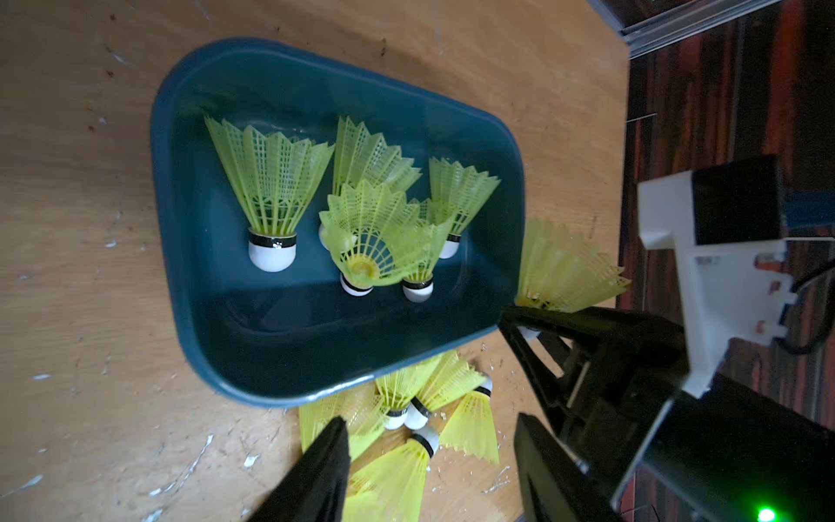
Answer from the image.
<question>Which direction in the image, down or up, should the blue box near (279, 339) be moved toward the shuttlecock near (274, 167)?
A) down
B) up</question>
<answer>B) up</answer>
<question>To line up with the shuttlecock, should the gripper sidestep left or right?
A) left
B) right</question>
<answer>A) left</answer>
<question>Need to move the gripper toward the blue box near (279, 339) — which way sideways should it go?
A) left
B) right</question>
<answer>A) left</answer>
